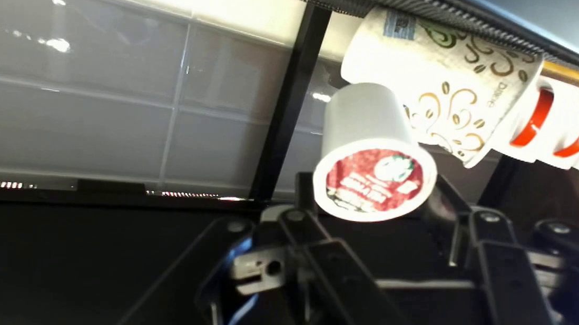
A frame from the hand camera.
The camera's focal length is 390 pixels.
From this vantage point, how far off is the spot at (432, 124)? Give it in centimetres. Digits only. 26.1
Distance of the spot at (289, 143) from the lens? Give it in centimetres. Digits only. 54.6
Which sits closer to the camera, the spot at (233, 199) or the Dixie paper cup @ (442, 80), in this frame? Dixie paper cup @ (442, 80)
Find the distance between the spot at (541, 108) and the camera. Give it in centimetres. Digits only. 47.8
